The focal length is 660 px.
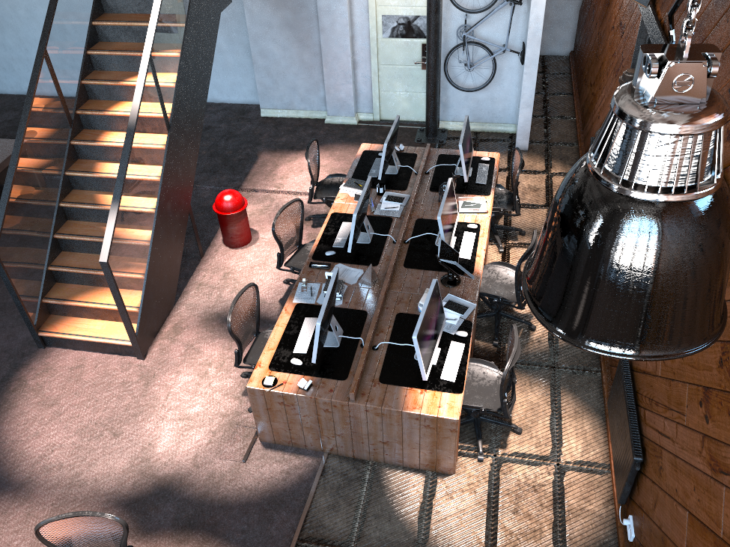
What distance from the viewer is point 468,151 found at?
300 inches

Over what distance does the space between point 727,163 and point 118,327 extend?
5652 millimetres

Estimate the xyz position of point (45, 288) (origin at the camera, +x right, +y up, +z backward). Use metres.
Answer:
(-3.32, -0.16, -6.90)

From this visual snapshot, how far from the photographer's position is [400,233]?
6.80 m

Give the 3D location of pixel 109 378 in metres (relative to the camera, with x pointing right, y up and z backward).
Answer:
(-2.53, -1.04, -6.56)

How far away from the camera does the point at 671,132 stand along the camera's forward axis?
1.17 m

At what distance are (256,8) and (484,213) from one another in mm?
5068

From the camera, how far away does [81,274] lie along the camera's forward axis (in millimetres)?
6910

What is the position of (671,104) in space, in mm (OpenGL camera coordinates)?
(551, 304, -1194)

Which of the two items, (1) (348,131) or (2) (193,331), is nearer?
(2) (193,331)

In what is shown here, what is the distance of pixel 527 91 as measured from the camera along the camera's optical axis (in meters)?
9.03

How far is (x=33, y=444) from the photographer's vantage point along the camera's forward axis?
236 inches

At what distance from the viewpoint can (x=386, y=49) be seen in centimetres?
976

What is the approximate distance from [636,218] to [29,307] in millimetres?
6722

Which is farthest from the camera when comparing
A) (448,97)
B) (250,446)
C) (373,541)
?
(448,97)

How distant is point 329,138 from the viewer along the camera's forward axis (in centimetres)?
1014

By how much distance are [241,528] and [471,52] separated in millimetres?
7066

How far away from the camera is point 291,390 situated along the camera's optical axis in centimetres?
537

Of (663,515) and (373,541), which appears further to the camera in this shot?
(373,541)

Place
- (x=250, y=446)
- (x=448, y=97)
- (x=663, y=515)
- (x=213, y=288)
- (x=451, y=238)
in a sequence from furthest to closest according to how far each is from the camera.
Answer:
(x=448, y=97), (x=213, y=288), (x=451, y=238), (x=250, y=446), (x=663, y=515)

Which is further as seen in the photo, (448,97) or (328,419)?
(448,97)

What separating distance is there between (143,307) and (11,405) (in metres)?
1.51

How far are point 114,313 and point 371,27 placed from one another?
552 centimetres
